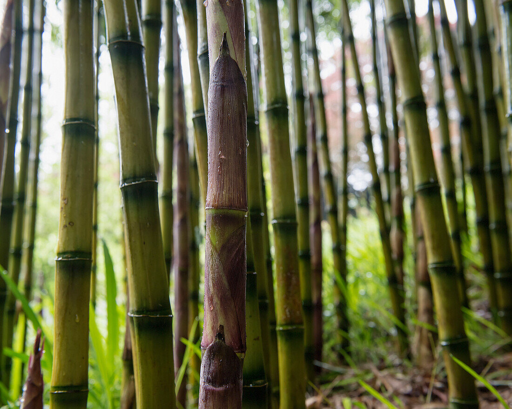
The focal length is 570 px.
Q: Estimate how far from the lens the bamboo leaf near column 111, row 305 is.
[A] 0.269m
[B] 0.500m
[C] 0.932m
[D] 0.144m
A: [C]
Q: How far is the leaf sheath wrapping stalk near column 226, row 205 from where the picture was taken?
[A] 1.363m
[B] 2.008m
[C] 0.628m
[D] 0.925m
A: [C]
Q: What is the direct line distance between the leaf sheath wrapping stalk near column 226, row 205 and the bamboo leaf near column 111, row 305?
[A] 0.402m
[B] 0.205m
A: [A]
Q: what is distance of point column 145, row 238 to the camera
[A] 1.322m
[B] 0.744m
A: [B]
Q: Point column 137, row 219 — depth?
[A] 0.073m
[B] 0.746m
[C] 0.343m
[D] 0.158m
A: [B]
Q: What depth would a depth sensor at the camera report for point column 130, row 208?
[A] 0.749m
[B] 0.437m
[C] 0.255m
[D] 1.284m
A: [A]
Q: If I'm looking through this camera, how far away is point column 275, row 143?
[A] 0.847m
[B] 0.214m
[C] 0.426m
A: [A]
